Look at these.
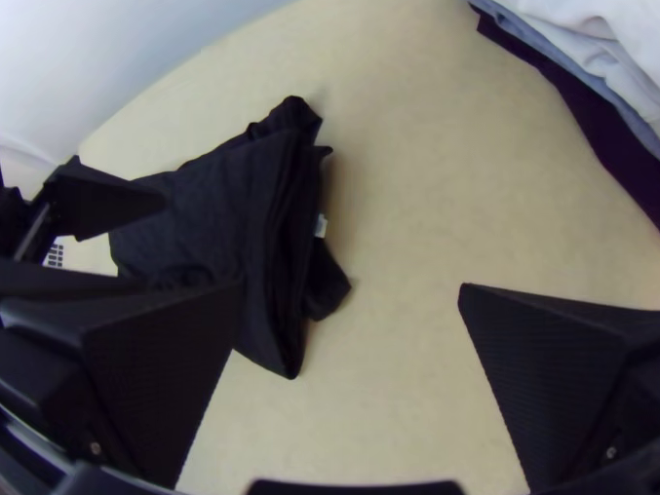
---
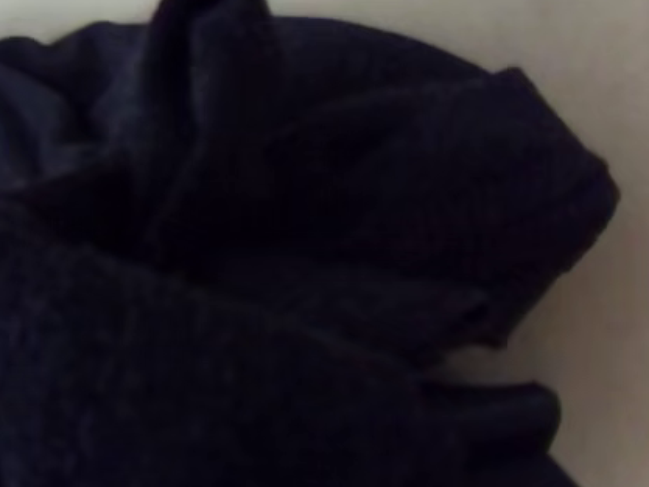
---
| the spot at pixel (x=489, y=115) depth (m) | 0.09 |
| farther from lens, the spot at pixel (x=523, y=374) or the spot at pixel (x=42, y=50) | spot at pixel (x=42, y=50) |
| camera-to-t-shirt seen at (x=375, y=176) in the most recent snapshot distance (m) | 0.10 |
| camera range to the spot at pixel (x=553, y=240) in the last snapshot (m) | 0.09 |
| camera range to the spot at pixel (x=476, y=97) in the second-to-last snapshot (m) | 0.22 |
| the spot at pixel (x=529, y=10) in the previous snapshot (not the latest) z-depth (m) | 0.14 |
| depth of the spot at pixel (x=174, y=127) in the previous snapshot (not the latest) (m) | 0.41 |
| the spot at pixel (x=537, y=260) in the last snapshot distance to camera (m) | 0.09 |
